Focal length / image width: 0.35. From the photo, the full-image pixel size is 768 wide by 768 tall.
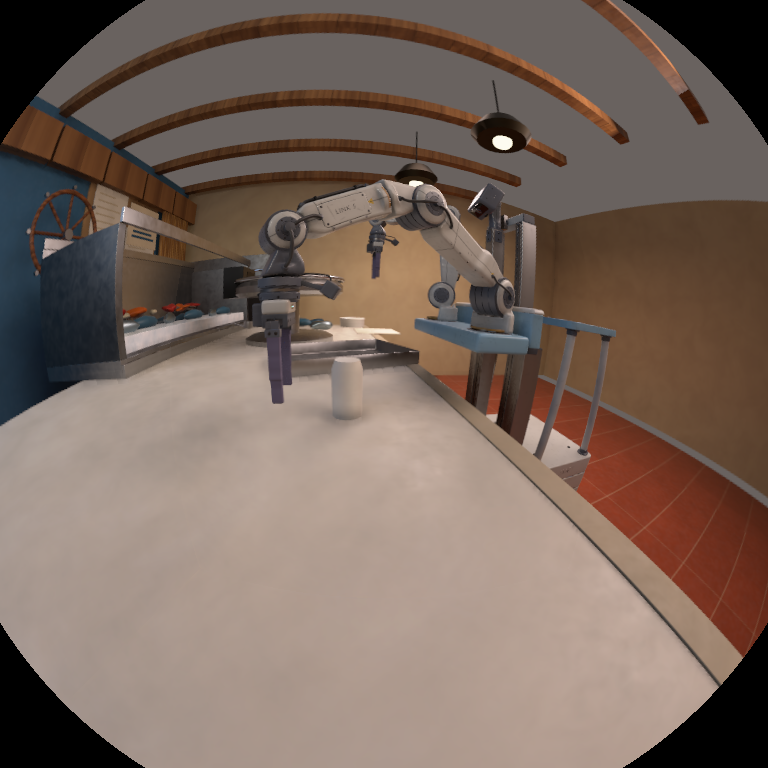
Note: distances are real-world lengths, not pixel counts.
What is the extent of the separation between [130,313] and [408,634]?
2.300 metres

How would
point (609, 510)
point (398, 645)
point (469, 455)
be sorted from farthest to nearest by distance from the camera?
1. point (609, 510)
2. point (469, 455)
3. point (398, 645)

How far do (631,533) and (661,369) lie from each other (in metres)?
2.817

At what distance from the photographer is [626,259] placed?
2666mm

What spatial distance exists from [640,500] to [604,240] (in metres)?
4.035

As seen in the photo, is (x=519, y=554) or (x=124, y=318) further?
(x=124, y=318)

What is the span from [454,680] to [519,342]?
702 millimetres

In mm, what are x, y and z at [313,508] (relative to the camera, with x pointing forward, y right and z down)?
(326, -93, 164)

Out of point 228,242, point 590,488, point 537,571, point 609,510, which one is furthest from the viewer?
point 228,242

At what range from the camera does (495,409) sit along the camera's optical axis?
121.20 inches

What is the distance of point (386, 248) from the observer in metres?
3.739

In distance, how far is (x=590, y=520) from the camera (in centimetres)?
27.3

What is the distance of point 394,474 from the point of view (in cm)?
41.3

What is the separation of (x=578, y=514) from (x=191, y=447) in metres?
0.666

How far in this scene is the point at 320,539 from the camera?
10.85 inches

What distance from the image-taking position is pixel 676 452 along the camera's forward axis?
177.1 centimetres

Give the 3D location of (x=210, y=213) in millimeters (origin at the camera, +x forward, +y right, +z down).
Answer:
(3018, -2670, -2624)

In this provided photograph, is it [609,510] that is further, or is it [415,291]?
[415,291]

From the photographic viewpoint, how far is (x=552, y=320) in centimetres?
78.0

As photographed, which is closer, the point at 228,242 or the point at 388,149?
the point at 388,149

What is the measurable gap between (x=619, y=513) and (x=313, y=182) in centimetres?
513.3

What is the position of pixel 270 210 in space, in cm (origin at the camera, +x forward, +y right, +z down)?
(322.9, -168.2, -257.1)

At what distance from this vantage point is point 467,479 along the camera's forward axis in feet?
1.314
